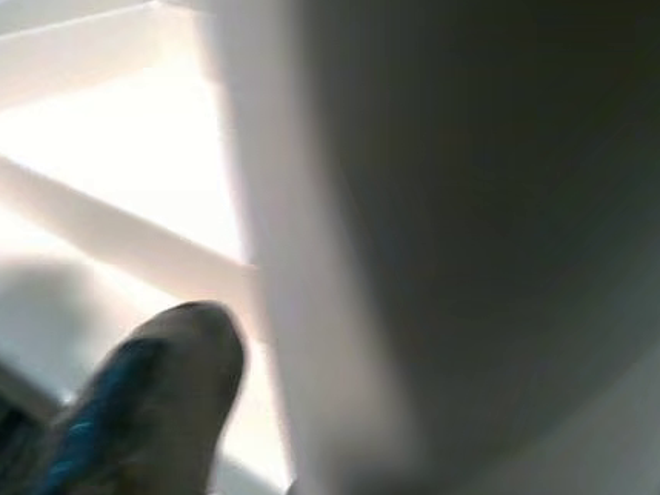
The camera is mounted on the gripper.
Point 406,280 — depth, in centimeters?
5.5
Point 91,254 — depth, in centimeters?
18.6
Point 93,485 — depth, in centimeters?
5.9
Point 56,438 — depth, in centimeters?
6.3
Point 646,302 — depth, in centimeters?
5.9
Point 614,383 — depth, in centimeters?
6.2
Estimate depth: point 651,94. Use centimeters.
5.0
